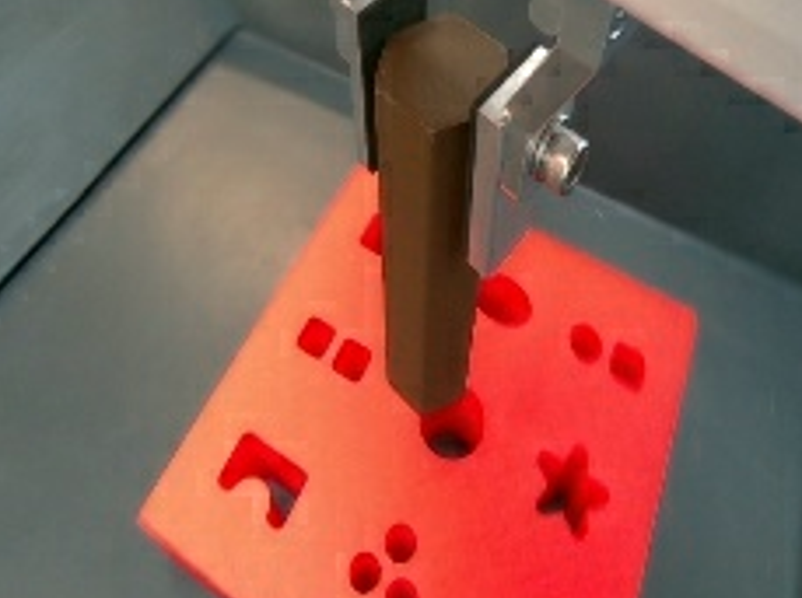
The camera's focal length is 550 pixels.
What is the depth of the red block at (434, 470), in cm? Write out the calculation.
Actual span ~ 23.2 cm
Edges: (229, 368), (643, 574)
Apparent span = sqrt((643 - 229)**2 + (574 - 368)**2) = 462 px
Depth = focal length * actual span / apparent span = 550 * 23.2 / 462 = 27.6 cm
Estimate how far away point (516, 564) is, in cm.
26.4
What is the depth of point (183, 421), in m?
0.35
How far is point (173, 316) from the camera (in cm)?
38.7
